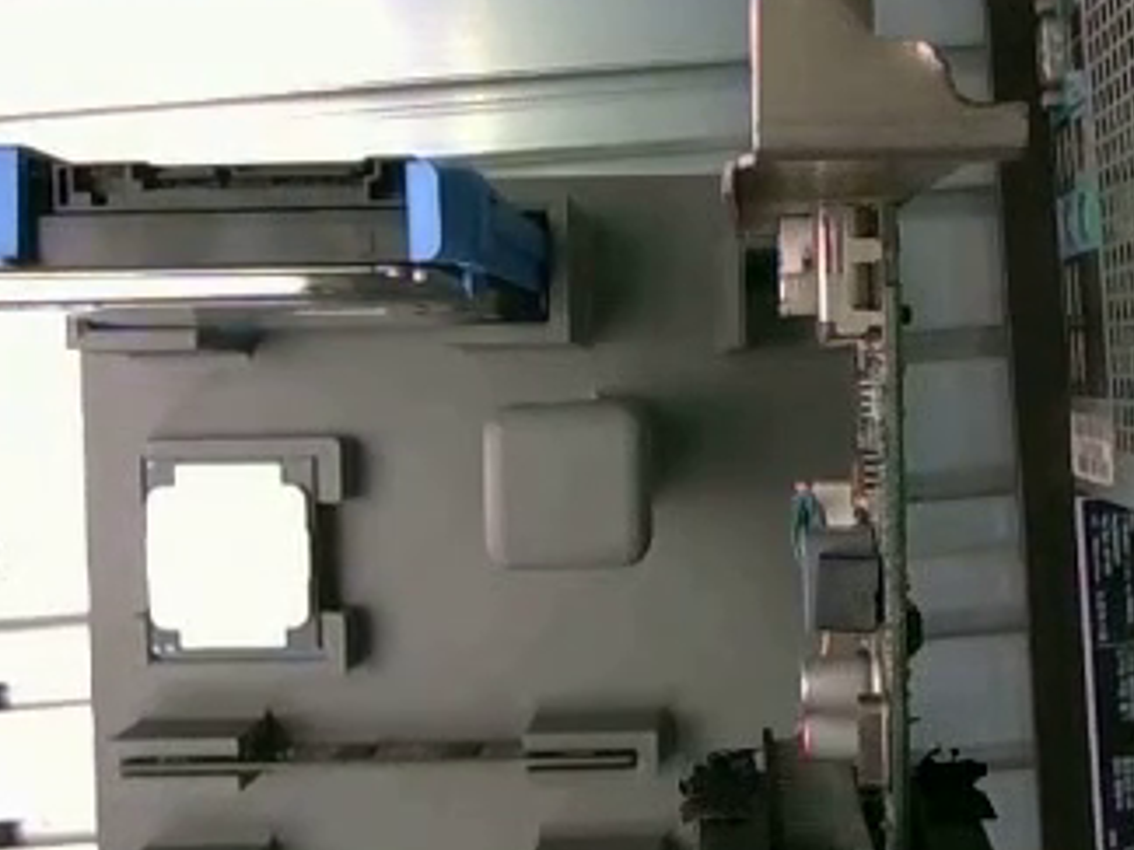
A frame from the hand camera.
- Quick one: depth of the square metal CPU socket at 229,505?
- 36.6 cm
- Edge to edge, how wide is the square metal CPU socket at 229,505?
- 4.8 cm
